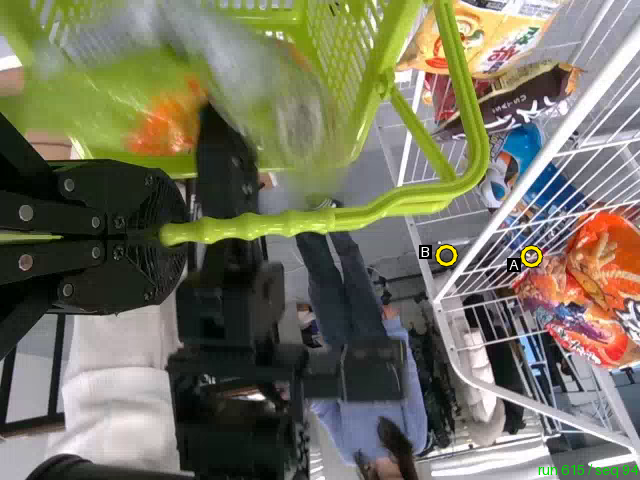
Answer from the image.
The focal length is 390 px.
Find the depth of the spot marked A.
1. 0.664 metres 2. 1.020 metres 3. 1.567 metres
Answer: 1
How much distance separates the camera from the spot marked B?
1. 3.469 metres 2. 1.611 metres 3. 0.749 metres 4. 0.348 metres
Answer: 1
